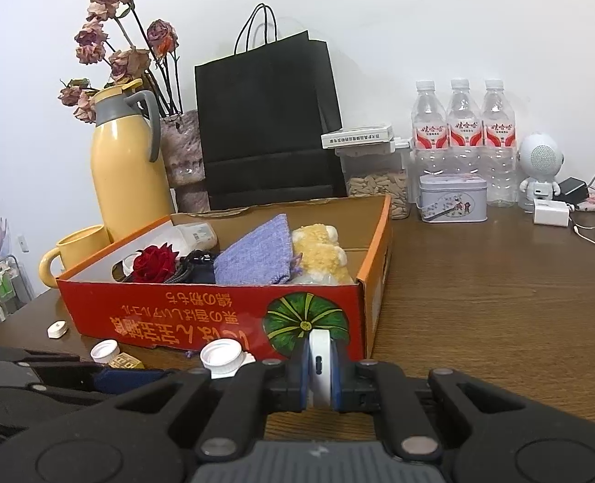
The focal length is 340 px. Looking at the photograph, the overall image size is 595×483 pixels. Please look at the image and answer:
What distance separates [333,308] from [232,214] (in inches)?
11.55

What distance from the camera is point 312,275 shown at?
0.256 metres

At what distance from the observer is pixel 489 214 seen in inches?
19.14

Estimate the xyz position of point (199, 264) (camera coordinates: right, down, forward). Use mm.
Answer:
(-105, 24, 357)

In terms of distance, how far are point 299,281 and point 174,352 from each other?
0.428ft

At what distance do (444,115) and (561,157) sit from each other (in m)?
0.217

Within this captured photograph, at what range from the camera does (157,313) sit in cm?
25.5

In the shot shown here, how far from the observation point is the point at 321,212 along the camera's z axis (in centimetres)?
42.0

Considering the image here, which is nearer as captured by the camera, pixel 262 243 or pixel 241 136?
pixel 262 243

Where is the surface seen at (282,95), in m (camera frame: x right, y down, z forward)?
(-0.027, -0.241, 0.531)

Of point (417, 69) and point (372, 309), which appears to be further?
point (417, 69)

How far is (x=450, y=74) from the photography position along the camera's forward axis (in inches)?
20.21

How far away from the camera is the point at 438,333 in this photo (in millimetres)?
241

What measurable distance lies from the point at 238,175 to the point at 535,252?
49.6 centimetres

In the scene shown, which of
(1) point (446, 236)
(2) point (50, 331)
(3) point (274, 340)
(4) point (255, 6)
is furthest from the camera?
(4) point (255, 6)

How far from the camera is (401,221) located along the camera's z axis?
51.5 centimetres

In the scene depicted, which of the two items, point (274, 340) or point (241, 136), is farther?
point (241, 136)

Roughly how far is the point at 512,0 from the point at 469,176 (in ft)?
1.206

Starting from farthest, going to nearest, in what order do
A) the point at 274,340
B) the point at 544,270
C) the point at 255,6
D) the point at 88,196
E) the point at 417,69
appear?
1. the point at 88,196
2. the point at 255,6
3. the point at 417,69
4. the point at 544,270
5. the point at 274,340

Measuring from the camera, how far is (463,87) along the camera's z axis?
48.8cm

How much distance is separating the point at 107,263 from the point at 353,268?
0.298 m

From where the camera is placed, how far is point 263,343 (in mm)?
230

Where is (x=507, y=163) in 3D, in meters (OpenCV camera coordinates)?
(0.349, -0.138, 0.488)
